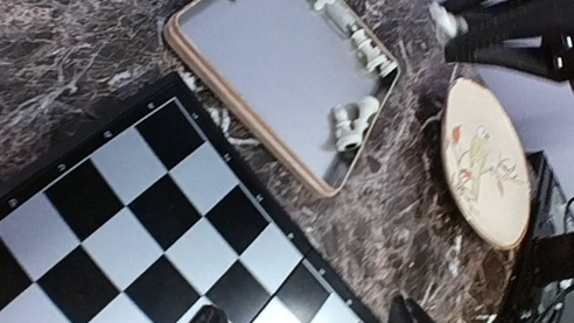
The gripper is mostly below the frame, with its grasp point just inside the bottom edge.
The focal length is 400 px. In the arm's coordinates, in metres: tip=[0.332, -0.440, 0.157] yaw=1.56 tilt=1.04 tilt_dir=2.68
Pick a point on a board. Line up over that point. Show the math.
Board: at (142, 224)
Going straight down, the gripper lands at: (165, 305)
Error right in the picture ≈ -0.015 m
Error up in the picture ≈ 0.042 m
Picture right, in the arm's axes = (cos(yaw), sin(yaw)) = (cos(1.56), sin(1.56)) = (0.011, 1.000)
Picture up, in the arm's axes = (-sin(yaw), cos(yaw)) = (-1.000, 0.011)
Move = error right × picture right + error up × picture up = -0.015 × (0.011, 1.000) + 0.042 × (-1.000, 0.011) = (-0.042, -0.015) m
Goal = tip + move = (0.332, -0.440) + (-0.042, -0.015) = (0.290, -0.455) m
Distance to move = √((-0.042)² + (-0.015)²) = 0.045 m
Lined up before the move (within 0.02 m)? 0.045 ≥ 0.02, so no
